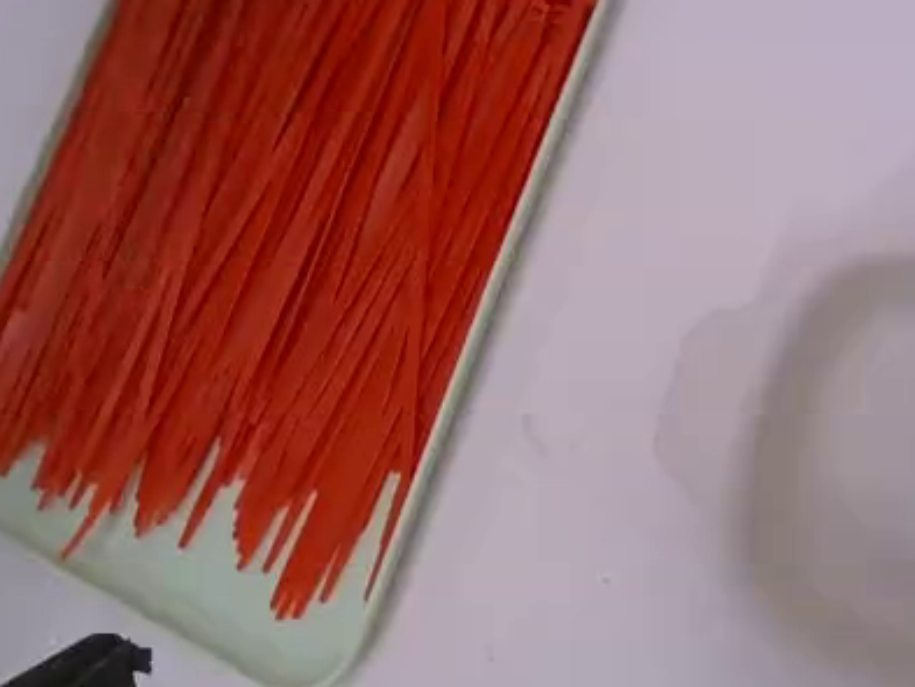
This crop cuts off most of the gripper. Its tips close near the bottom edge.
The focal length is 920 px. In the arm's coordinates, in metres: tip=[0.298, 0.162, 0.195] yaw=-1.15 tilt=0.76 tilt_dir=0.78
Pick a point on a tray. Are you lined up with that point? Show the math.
Tray: pixel (192, 590)
Where the gripper would land if lowered vertically: (795, 608)
Gap right in the image ≈ -0.246 m
Gap up in the image ≈ 0.006 m
Image right, in the arm's axes = (cos(yaw), sin(yaw)) = (cos(-1.15), sin(-1.15)) = (0.408, -0.913)
Image up, in the arm's axes = (-sin(yaw), cos(yaw)) = (0.913, 0.408)
Move = gap right × image right + gap up × image up = -0.246 × (0.408, -0.913) + 0.006 × (0.913, 0.408) = (-0.095, 0.227) m
Goal = tip + move = (0.298, 0.162) + (-0.095, 0.227) = (0.203, 0.389) m
Length of the move = √((-0.095)² + 0.227²) = 0.246 m
Lined up (within 0.02 m)? 0.246 ≥ 0.02, so no
